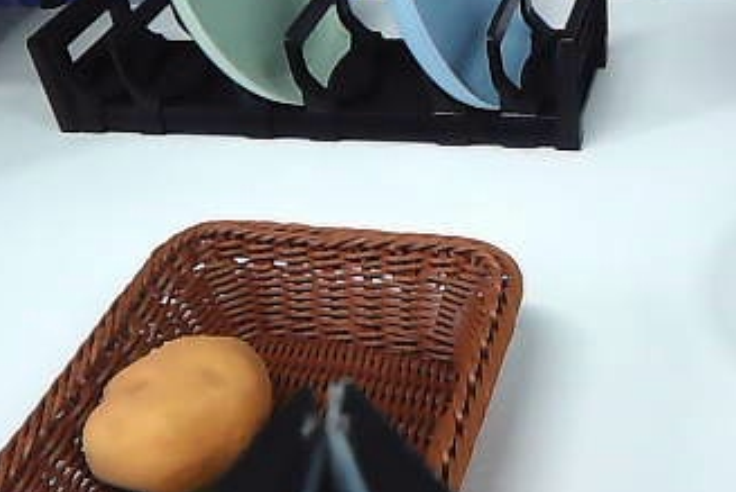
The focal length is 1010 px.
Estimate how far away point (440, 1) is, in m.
0.637
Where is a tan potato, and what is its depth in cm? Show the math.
Position in the image: (178, 416)
Endpoints: (110, 483), (248, 345)
Size in the image = sqrt((248 - 110)^2 + (483 - 345)^2) = 195 px
True size ≈ 8.2 cm
Distance = focal length * true size / size in the image = 1010 * 8.2 / 195 = 42.5 cm
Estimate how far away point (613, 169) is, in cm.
61.0
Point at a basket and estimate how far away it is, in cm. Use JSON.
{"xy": [407, 315], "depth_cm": 49.4}
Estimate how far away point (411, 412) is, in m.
0.471
